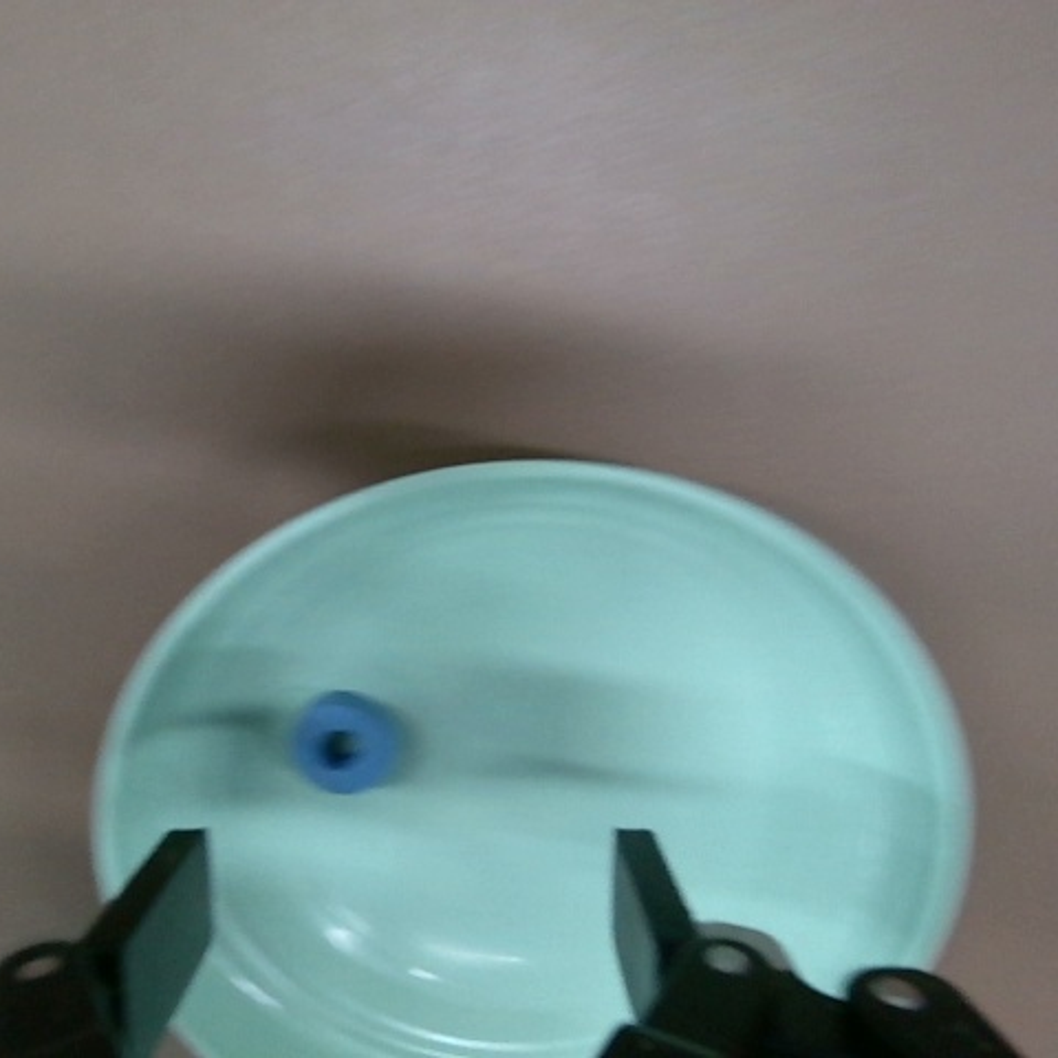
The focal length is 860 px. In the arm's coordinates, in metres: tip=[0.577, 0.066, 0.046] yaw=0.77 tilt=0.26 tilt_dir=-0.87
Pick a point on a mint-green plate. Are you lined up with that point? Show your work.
Mint-green plate: at (787, 662)
Going straight down, the gripper lands at: (426, 723)
Gap right in the image ~ 0.085 m
Gap up in the image ~ 0.018 m
Image right, in the arm's axes = (cos(yaw), sin(yaw)) = (cos(0.77), sin(0.77)) = (0.718, 0.696)
Image up, in the arm's axes = (-sin(yaw), cos(yaw)) = (-0.696, 0.718)
Move = gap right * image right + gap up * image up = 0.085 * (0.718, 0.696) + 0.018 * (-0.696, 0.718) = (0.049, 0.072) m
Target = tip + move = (0.577, 0.066) + (0.049, 0.072) = (0.626, 0.138) m
Length of the move = sqrt(0.049**2 + 0.072**2) = 0.087 m
Lined up (within 0.02 m)? 0.087 >= 0.02, so no
